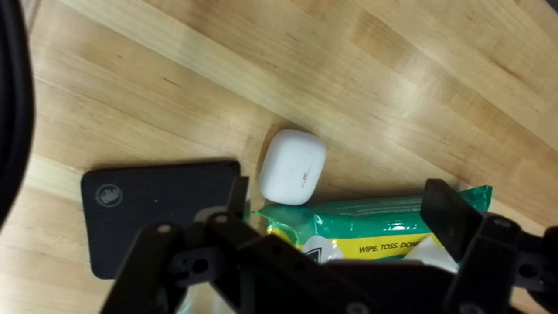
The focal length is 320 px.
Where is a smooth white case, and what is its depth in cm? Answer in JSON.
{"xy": [295, 156], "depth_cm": 24.9}
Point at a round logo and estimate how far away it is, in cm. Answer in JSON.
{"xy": [109, 193], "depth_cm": 24.2}
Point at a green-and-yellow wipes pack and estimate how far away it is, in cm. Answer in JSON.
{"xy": [365, 229], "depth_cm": 26.6}
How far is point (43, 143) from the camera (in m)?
0.232
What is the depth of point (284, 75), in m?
0.256
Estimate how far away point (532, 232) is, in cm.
39.4
